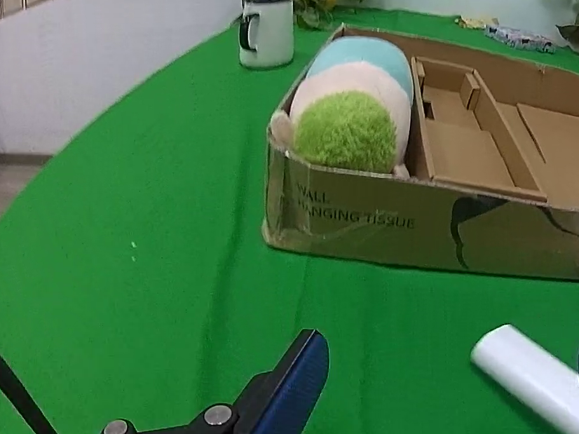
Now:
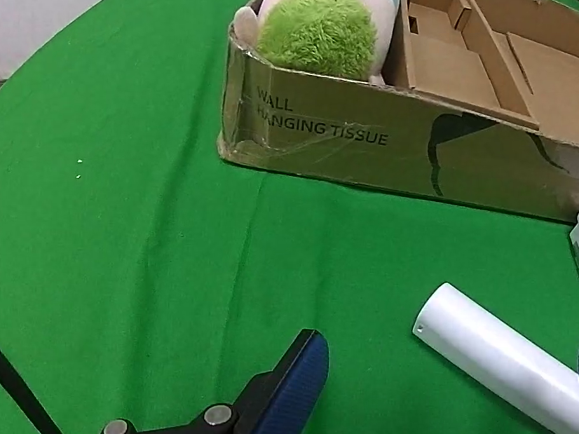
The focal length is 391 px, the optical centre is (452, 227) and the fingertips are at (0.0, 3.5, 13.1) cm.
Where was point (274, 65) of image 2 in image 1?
[311, 164]
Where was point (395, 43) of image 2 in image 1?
[413, 133]
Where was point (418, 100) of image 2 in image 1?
[438, 188]
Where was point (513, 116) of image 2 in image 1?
[523, 192]
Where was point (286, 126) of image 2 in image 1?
[325, 216]
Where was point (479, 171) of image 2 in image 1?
[498, 244]
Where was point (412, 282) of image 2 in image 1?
[445, 348]
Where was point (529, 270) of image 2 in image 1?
[551, 327]
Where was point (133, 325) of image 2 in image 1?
[198, 393]
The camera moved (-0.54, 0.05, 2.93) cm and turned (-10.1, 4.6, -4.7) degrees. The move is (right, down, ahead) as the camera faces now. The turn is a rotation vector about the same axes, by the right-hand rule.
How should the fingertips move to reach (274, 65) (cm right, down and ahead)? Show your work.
Same point in image 1: (311, 164)
Lens distortion: too large to triangulate
Depth by eye: about 16.4 cm
Right of the camera: about -8.7 cm
Down from the camera: about -7.9 cm
From the fingertips = (right, down, depth) - fingertips = (-8.7, -7.9, 16.4) - (0.0, 3.5, 13.1) = (-8.7, -11.4, 3.3) cm
Between the fingers? no
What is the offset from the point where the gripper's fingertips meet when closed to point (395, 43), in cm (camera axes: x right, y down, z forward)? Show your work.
Same point in image 1: (413, 133)
Lens distortion: too large to triangulate
Depth by eye: about 23.9 cm
Right of the camera: about -3.8 cm
Down from the camera: about -12.3 cm
From the fingertips = (right, down, depth) - fingertips = (-3.8, -12.3, 23.9) - (0.0, 3.5, 13.1) = (-3.8, -15.8, 10.8) cm
Between the fingers? no
